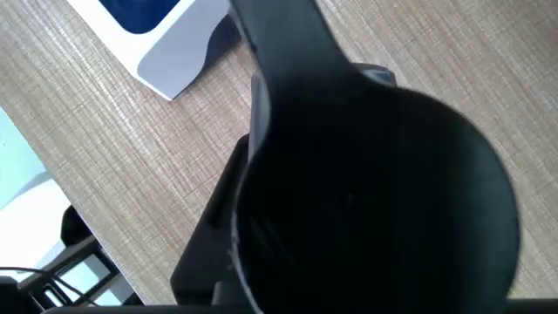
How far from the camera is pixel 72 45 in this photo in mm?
168

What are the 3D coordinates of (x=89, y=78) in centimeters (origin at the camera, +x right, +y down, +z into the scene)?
(-11.2, -4.5, 16.7)

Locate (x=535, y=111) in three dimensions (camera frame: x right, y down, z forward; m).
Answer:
(0.142, -0.024, 0.156)

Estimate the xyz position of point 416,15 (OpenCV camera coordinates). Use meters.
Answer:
(0.078, -0.079, 0.159)

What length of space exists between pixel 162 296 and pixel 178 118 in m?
0.104

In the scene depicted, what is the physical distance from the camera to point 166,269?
0.163m

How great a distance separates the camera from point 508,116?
0.156m

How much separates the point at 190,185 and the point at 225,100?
0.172 ft

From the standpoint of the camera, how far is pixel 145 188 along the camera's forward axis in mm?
165

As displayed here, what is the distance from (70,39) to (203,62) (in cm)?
9.0

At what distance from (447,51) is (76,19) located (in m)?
0.216

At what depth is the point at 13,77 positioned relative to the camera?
0.555ft

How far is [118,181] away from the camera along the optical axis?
0.542 ft

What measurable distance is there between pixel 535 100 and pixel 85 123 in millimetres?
256

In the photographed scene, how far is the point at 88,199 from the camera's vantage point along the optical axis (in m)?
0.166

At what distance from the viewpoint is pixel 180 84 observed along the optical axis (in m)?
0.150

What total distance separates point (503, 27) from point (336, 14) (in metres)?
0.093

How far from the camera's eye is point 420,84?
6.23 inches
